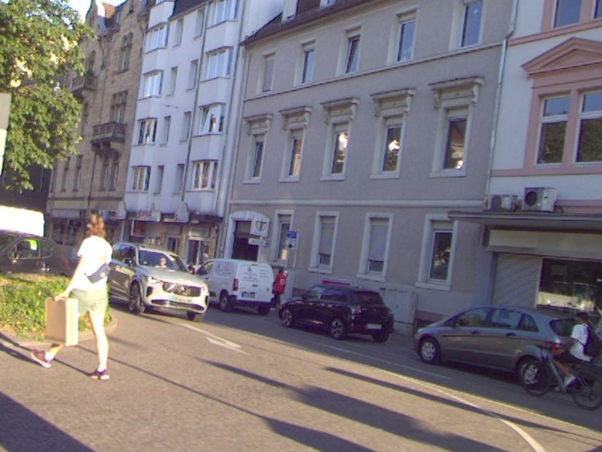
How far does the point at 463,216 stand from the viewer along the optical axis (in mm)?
23066

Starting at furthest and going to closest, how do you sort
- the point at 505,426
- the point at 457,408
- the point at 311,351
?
the point at 311,351
the point at 457,408
the point at 505,426

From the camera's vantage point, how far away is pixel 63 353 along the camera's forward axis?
808 cm

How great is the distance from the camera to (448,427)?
9324 millimetres

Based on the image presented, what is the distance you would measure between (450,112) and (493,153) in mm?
2608

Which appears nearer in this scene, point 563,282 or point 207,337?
point 207,337

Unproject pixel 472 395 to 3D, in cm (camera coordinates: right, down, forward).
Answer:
(282, 277, 1360)

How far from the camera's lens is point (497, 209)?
23.4 m

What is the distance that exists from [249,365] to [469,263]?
13.9 metres

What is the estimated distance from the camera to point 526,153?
77.1 ft

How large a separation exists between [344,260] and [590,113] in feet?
33.1

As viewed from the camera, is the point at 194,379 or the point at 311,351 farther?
the point at 311,351

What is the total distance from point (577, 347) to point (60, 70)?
40.7ft

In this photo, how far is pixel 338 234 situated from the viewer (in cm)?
2978

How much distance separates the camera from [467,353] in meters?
18.2

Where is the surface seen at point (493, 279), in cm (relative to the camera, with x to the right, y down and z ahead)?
(555, 152, 2387)

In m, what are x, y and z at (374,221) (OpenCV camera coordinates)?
(2.55, -0.16, 28.47)

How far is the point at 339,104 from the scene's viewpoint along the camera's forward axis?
30342 millimetres

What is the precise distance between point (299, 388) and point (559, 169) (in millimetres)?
14460

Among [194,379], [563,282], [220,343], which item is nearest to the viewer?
[194,379]

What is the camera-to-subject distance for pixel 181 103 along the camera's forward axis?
1650 inches

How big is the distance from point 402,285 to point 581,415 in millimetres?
13074

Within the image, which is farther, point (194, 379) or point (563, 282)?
point (563, 282)
